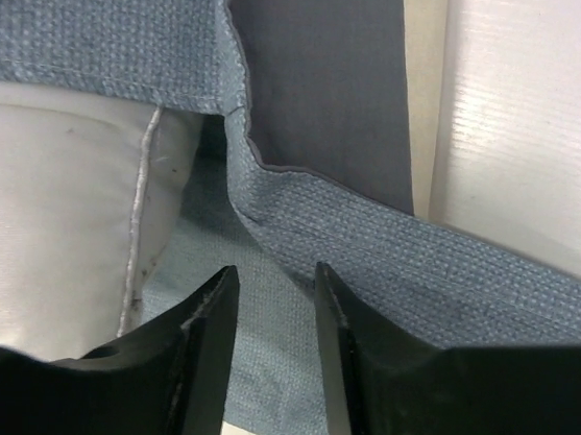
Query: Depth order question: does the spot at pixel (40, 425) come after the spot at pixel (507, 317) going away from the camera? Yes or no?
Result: no
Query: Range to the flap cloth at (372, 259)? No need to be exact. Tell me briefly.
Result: Approximately 144 mm.
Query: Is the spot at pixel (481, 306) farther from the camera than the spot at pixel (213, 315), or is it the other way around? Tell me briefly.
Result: The spot at pixel (481, 306) is the more distant one.
